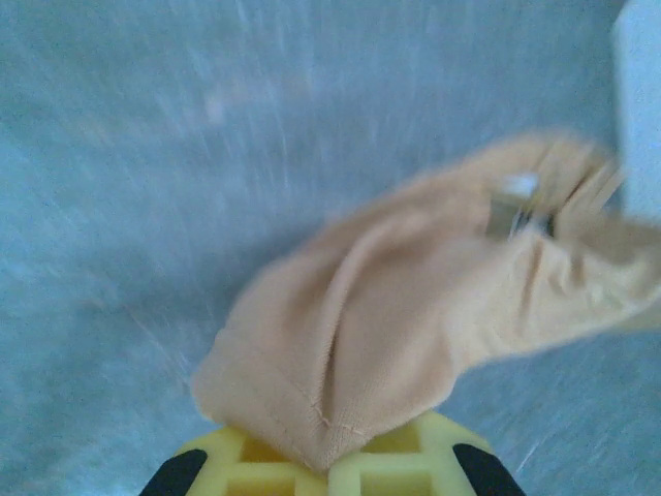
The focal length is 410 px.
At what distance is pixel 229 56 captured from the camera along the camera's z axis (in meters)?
0.278

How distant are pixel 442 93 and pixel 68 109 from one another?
0.955 feet

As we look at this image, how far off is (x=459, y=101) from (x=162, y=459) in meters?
0.368

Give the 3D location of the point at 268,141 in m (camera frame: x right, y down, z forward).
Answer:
(-0.041, -0.077, 0.288)

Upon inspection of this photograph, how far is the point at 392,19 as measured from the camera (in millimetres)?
341

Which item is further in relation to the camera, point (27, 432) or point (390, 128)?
point (390, 128)

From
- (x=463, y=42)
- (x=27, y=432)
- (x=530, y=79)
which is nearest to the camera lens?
(x=27, y=432)

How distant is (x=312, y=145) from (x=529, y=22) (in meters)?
0.298

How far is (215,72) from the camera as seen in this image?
273 millimetres

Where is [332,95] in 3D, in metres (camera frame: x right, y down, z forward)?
(0.005, -0.118, 0.312)

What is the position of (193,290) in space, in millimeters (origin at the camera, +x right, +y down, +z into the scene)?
(-85, 27, 262)

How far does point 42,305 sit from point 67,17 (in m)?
0.168

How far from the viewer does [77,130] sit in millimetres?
236

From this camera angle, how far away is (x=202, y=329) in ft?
0.865

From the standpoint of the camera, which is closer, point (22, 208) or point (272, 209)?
point (22, 208)

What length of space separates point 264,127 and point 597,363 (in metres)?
0.441

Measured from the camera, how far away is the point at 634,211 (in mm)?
478

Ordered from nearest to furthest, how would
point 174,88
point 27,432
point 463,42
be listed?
point 27,432 → point 174,88 → point 463,42

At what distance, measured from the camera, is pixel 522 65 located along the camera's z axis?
413mm

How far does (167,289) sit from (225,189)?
0.075m

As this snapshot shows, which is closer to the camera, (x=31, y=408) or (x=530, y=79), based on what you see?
(x=31, y=408)

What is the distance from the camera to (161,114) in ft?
0.843

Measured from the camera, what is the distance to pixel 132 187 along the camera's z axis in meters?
0.248
